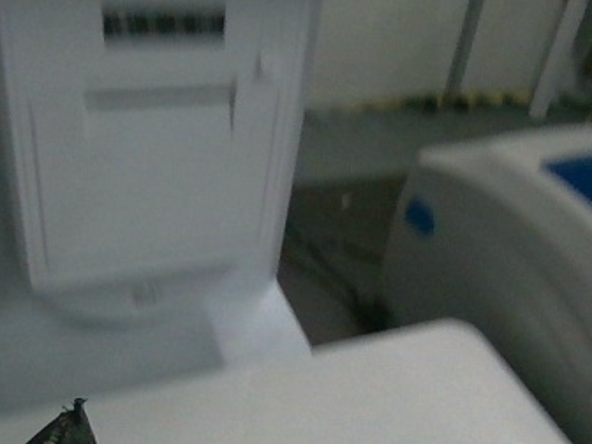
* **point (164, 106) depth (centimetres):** 31.0
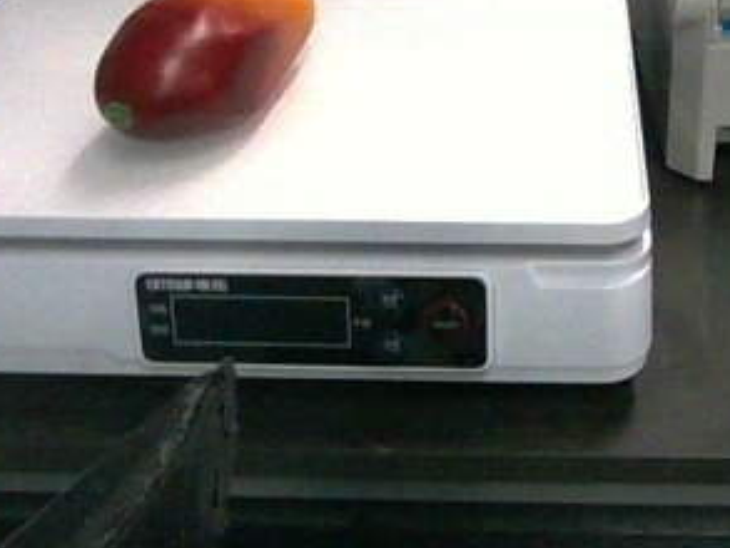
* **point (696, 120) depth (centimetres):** 50.6
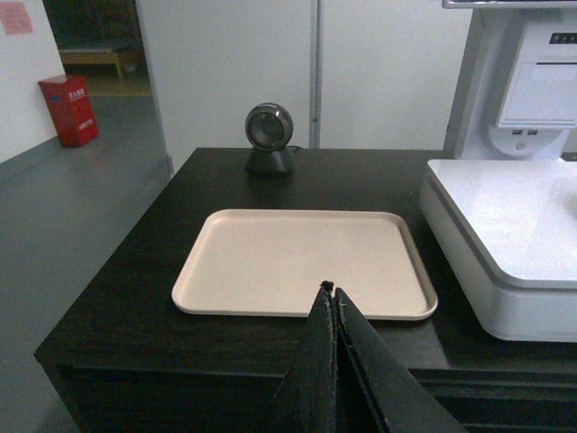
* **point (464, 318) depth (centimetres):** 39.2
